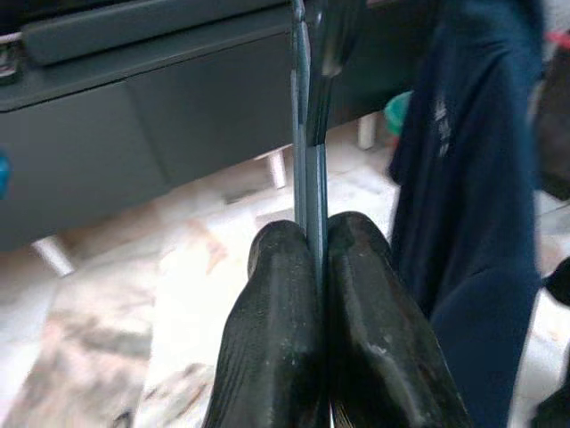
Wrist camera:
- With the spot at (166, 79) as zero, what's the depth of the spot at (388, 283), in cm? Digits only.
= -74.8
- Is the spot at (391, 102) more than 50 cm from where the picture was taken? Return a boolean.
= true
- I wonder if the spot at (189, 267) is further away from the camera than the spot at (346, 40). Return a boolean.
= true
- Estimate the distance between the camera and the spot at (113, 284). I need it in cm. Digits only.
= 102.8
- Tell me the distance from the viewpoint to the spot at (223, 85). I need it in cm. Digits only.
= 87.2
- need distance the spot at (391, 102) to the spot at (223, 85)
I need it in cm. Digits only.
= 53.0
